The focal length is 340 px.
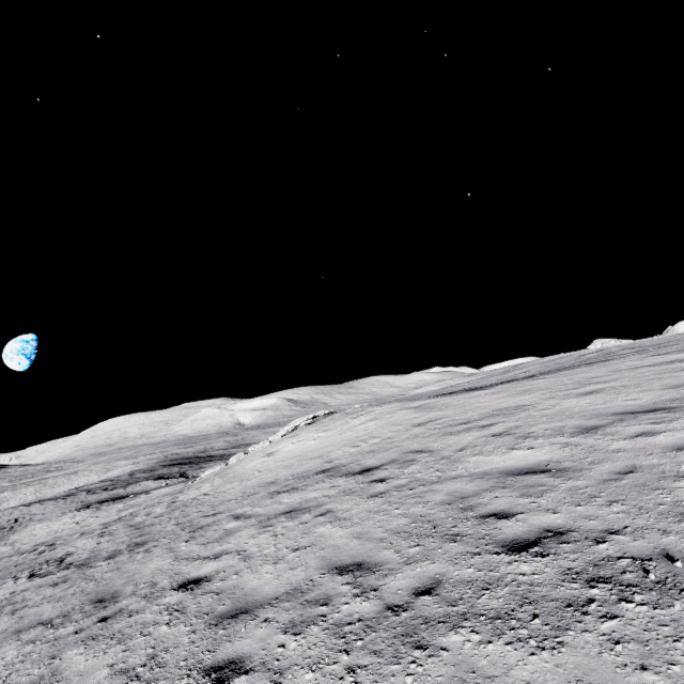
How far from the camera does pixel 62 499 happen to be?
4506cm

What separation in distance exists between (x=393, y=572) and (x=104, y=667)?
399 cm

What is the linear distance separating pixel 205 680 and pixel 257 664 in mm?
572

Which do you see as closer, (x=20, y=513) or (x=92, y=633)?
(x=92, y=633)

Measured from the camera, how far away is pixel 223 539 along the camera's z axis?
8.32 meters

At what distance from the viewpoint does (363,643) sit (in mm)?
3436

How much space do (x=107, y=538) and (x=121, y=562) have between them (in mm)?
6076

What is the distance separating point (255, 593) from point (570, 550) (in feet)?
14.3

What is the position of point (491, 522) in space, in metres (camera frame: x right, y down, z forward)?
(2.26, 2.73, 5.18)

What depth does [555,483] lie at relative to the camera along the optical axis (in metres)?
5.93

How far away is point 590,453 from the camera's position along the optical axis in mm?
6898

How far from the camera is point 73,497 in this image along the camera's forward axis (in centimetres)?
4516

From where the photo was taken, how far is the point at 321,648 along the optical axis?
3566 mm

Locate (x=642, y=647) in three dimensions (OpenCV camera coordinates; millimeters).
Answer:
(2256, 2288, 2564)

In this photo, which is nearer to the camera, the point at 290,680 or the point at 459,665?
the point at 459,665

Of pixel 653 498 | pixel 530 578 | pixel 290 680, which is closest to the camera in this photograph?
pixel 290 680

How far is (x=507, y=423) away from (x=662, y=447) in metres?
4.28

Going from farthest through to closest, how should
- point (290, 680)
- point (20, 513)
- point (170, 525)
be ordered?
point (20, 513)
point (170, 525)
point (290, 680)

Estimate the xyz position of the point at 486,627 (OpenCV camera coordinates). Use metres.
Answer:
(1.34, 2.64, 3.16)

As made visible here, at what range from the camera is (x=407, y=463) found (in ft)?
31.7

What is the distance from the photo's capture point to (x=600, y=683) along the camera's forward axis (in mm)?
2379

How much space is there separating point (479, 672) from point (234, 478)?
607 inches
